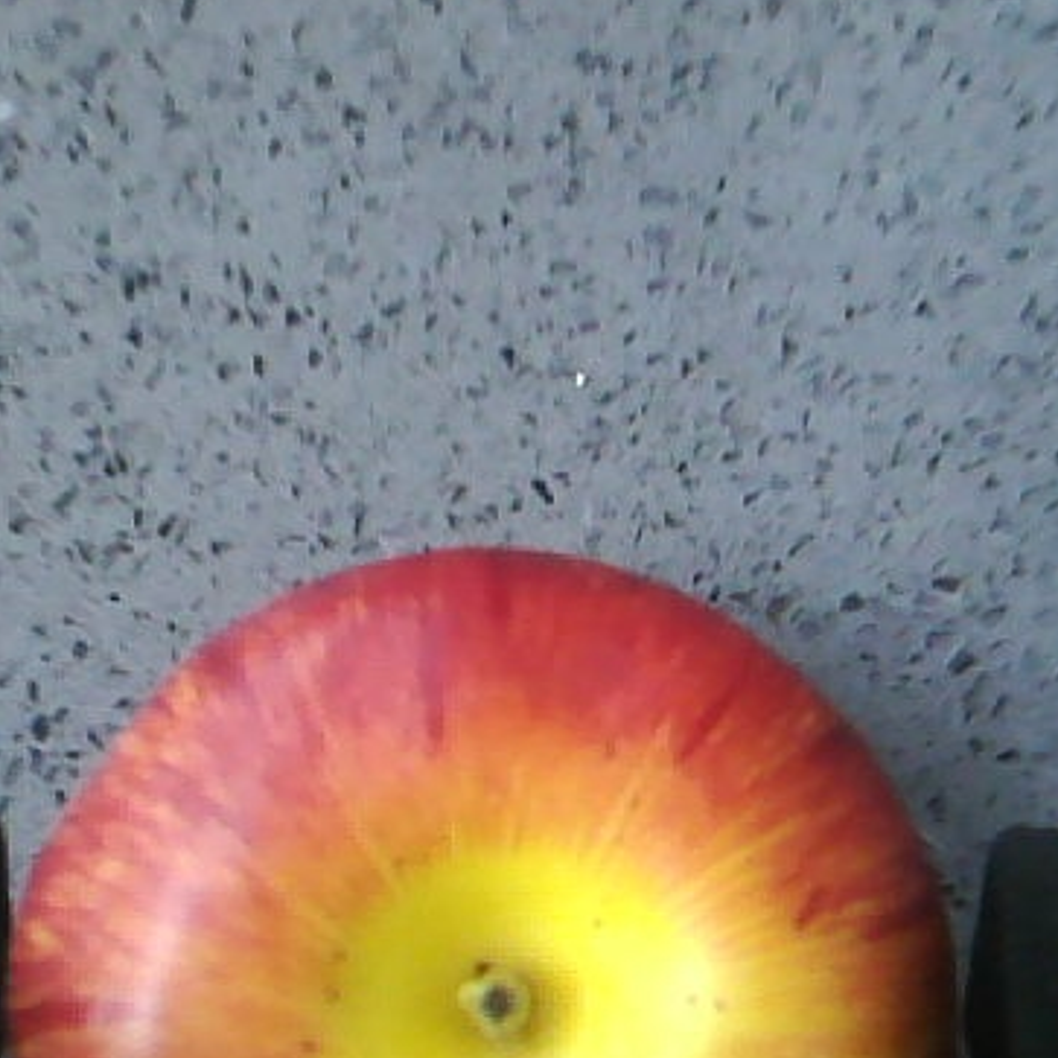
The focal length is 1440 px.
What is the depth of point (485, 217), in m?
0.173
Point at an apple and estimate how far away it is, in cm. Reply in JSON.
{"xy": [485, 907], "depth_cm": 9.6}
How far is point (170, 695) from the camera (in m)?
0.107
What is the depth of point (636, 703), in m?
0.099
